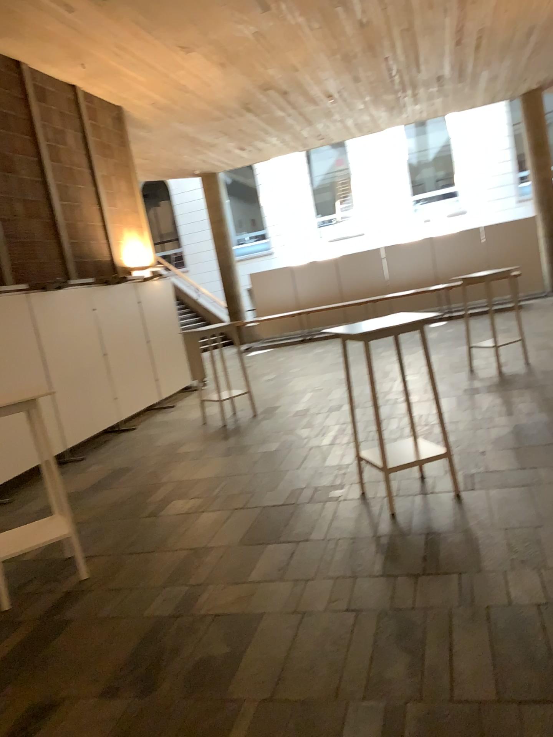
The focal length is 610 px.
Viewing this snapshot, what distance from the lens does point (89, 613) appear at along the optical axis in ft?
10.8

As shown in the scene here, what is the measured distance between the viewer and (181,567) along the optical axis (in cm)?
367

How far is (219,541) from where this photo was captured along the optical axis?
395 cm

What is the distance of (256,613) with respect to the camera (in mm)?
3002

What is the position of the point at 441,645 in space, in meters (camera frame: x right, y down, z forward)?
(0.68, 1.16, 2.50)

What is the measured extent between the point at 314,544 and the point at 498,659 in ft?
4.76

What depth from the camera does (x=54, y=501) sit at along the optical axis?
3768 mm

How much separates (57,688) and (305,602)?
1.18m

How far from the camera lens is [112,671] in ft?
8.97

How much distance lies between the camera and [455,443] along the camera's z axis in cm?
494

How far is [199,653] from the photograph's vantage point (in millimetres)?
2744

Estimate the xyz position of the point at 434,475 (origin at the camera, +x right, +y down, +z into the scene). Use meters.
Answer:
(1.15, 0.83, 4.42)

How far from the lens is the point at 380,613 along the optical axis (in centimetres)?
282

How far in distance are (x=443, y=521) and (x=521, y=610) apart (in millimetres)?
1023

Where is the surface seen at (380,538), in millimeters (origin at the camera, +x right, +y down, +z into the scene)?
(613, 1039, 3582)
